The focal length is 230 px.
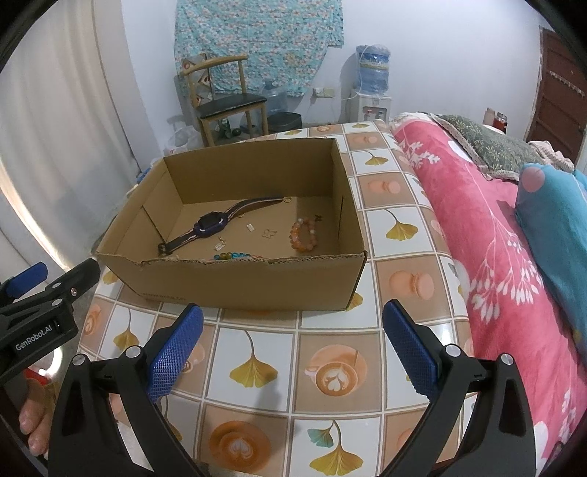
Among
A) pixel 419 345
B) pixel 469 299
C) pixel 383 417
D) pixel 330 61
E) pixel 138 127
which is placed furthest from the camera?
pixel 330 61

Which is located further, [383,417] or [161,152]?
[161,152]

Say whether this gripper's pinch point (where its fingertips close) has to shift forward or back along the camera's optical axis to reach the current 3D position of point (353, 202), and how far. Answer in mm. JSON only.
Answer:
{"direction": "forward", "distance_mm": 77}

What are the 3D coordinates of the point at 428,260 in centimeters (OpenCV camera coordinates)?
(19.1, 2.5, 27.0)

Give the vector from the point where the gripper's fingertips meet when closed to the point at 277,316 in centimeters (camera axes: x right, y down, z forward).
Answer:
(-1.7, 5.2, 13.2)

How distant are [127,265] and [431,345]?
0.882 feet

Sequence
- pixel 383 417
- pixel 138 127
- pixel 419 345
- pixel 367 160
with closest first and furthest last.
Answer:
pixel 419 345
pixel 383 417
pixel 367 160
pixel 138 127

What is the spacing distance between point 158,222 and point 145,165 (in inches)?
63.03

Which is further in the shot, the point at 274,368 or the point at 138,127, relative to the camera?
the point at 138,127

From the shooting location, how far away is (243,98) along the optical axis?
3.900 feet

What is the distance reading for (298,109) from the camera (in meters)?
1.682

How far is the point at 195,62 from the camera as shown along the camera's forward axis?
1.171m

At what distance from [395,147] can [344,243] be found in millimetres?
355

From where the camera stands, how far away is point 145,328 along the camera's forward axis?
0.826 feet

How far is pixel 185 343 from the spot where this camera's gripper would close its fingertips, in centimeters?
6.5

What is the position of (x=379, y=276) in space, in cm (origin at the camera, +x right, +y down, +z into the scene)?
(11.7, 4.5, 27.9)

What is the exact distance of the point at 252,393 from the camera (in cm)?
20.1

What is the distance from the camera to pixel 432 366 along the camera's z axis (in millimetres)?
58

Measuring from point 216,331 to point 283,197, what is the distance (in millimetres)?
247

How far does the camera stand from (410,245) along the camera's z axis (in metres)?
0.293

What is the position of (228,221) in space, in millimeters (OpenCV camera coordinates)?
(-103, -35, 364)

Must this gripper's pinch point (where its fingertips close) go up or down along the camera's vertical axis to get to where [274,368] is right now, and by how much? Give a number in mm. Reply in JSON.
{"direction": "down", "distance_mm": 102}

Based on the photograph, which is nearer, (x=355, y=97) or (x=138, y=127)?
(x=138, y=127)

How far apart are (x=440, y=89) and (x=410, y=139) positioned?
1.653 m

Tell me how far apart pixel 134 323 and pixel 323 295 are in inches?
10.64

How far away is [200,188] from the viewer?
0.387m

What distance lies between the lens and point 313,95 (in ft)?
5.184
